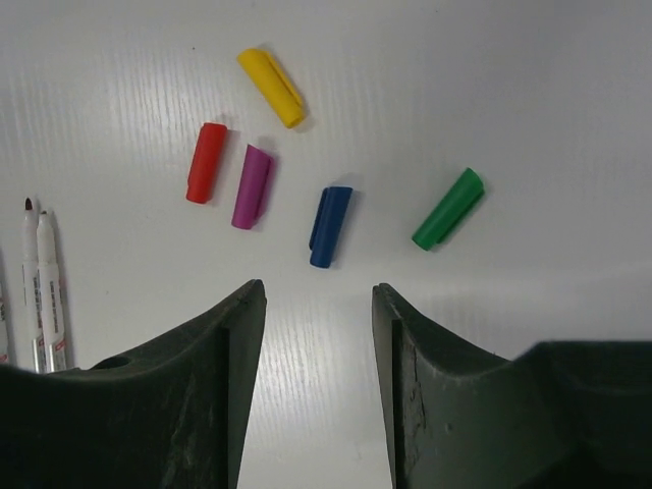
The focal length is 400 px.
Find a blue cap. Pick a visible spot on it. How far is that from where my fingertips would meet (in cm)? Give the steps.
Where the fingertips would meet: at (325, 286), depth ≈ 14.9 cm
Blue cap: at (336, 198), depth ≈ 19.3 cm
Ahead = object depth - fingertip depth = 19.3 - 14.9 = 4.4 cm
Right of the fingertips ≈ 0.5 cm
Down from the fingertips ≈ -3.8 cm
Distance = √(ahead² + right² + down²) = √(4.4² + 0.5² + (-3.8)²) = 5.8 cm
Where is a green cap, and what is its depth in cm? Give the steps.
Location: (467, 191)
Edges: (422, 247), (478, 176)
Size in pixels = √((478 - 422)² + (247 - 176)²) = 90 px
Actual size ≈ 4.1 cm
Distance = focal length × actual size / size in pixels = 400 × 4.1 / 90 = 18.2 cm
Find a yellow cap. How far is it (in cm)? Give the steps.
Location: (259, 63)
Edges: (248, 49), (300, 120)
Size in pixels = √((300 - 248)² + (120 - 49)²) = 88 px
Actual size ≈ 4.2 cm
Distance = focal length × actual size / size in pixels = 400 × 4.2 / 88 = 19.1 cm
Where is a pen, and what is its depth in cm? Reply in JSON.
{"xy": [48, 269], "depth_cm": 22.9}
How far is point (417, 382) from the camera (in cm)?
8.2
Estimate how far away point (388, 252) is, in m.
0.200
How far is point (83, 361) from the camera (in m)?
0.239
